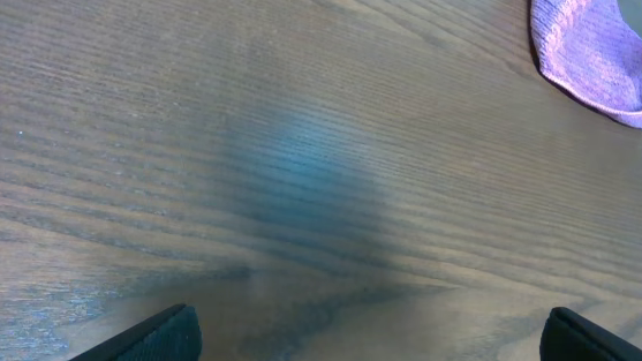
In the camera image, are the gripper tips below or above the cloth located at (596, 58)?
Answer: below
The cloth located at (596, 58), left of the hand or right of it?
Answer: right
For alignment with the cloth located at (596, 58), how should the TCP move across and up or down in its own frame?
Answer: right: 22.0 centimetres; up: 3.1 centimetres
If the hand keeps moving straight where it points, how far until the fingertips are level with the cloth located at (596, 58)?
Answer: 30.6 centimetres
